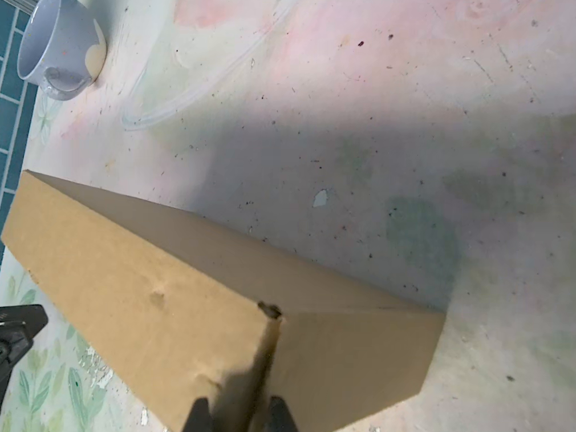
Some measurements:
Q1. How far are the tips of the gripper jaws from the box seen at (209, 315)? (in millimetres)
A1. 23

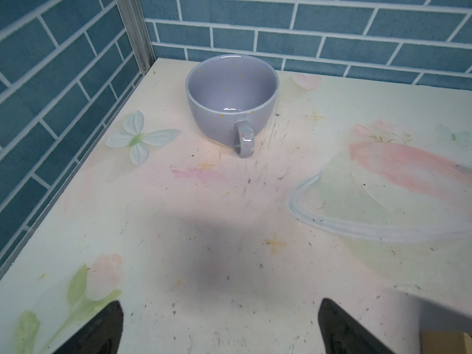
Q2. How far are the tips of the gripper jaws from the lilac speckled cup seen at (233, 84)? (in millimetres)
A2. 297

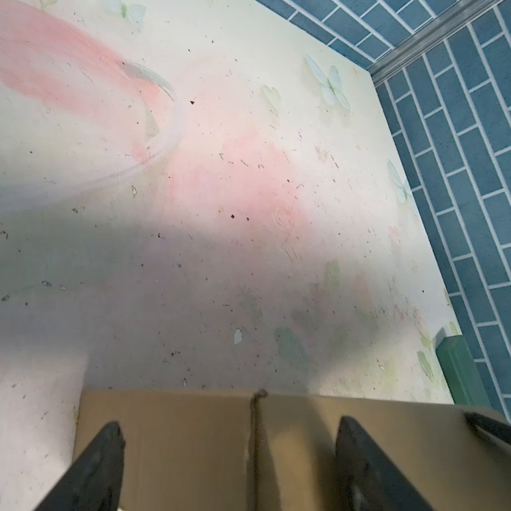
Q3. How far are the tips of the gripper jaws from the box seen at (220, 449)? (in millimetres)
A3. 7

